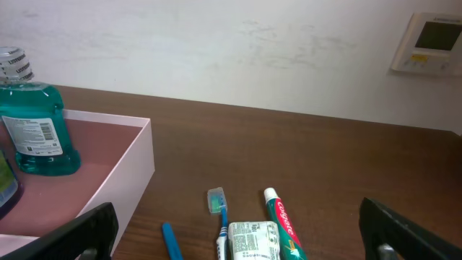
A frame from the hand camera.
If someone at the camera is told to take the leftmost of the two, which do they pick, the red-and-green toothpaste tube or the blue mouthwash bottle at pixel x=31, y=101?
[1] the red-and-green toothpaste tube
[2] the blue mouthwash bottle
2
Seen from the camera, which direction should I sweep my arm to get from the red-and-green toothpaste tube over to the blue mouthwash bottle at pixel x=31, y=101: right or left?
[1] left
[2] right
1
